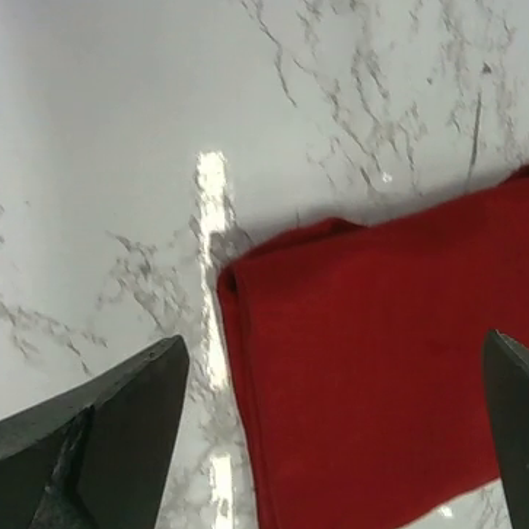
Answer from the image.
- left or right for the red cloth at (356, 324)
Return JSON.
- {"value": "right"}
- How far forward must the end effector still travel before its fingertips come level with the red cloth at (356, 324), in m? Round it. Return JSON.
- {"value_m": 0.09}
